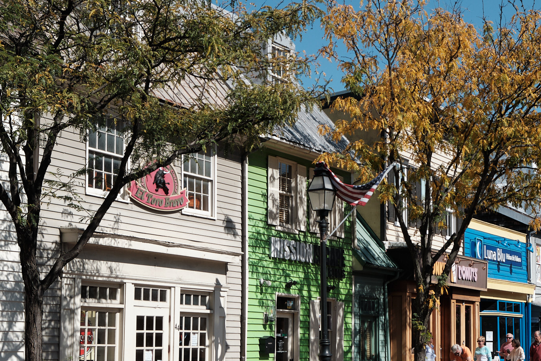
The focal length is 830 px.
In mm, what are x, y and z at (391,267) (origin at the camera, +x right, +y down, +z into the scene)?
(3188, 2290, 21930)

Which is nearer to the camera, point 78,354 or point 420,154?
point 78,354

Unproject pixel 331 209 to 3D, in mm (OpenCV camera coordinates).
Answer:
(1157, 547, 15830)

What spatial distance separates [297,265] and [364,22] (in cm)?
568

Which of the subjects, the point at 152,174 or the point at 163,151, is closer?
the point at 163,151

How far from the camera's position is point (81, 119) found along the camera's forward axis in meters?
10.2

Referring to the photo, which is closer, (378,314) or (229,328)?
(229,328)

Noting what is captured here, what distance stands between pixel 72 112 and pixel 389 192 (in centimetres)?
944

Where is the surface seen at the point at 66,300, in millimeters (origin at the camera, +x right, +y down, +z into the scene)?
(-3350, 1968, 13429)

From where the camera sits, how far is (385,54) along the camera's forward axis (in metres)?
18.4

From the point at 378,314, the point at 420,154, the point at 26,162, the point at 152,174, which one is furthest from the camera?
the point at 378,314

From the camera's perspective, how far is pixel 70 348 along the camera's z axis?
13.4m

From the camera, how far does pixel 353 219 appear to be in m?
21.3

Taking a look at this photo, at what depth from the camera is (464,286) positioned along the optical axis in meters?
24.8

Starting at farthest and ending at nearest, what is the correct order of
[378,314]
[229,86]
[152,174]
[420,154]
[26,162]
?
1. [378,314]
2. [420,154]
3. [152,174]
4. [229,86]
5. [26,162]

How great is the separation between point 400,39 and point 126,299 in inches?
326

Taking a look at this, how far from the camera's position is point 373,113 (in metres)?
19.1

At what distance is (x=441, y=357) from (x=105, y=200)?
651 inches

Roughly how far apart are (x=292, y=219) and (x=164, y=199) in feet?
15.0

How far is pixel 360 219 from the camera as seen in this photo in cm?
2217

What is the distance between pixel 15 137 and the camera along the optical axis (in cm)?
1186

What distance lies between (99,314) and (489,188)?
9.68 meters

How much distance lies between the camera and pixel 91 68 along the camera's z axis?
35.1 feet
